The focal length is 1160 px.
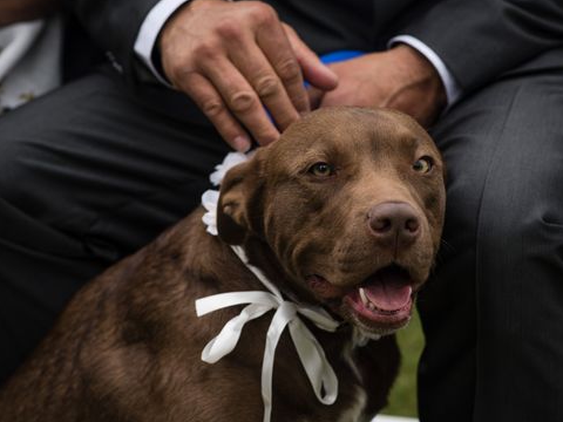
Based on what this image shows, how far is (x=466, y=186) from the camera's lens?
89.2 inches

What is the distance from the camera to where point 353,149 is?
2.15 meters

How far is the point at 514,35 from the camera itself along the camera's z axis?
256 centimetres

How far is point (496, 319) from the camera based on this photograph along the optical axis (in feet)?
7.23

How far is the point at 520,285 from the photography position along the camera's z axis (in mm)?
2184

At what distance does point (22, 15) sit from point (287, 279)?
1.25 metres

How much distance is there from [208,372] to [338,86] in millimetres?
685

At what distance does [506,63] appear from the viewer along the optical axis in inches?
101

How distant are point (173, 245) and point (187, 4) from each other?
543 millimetres

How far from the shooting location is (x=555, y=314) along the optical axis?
7.23ft

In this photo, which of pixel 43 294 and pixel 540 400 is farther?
pixel 43 294

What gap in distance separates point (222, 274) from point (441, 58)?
2.22ft

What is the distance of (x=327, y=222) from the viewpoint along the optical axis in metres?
2.11

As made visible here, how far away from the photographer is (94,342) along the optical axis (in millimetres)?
2476

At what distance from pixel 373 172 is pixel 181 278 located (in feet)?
1.66

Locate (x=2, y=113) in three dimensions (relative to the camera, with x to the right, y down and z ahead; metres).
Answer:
(-0.73, -0.26, 3.04)

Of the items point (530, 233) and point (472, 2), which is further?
point (472, 2)

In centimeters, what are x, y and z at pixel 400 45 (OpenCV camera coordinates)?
(26, -37, 257)

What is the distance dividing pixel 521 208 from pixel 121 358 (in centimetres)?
87

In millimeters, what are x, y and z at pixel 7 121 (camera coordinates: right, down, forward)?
(-658, -215, 2790)

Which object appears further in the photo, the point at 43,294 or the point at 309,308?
the point at 43,294
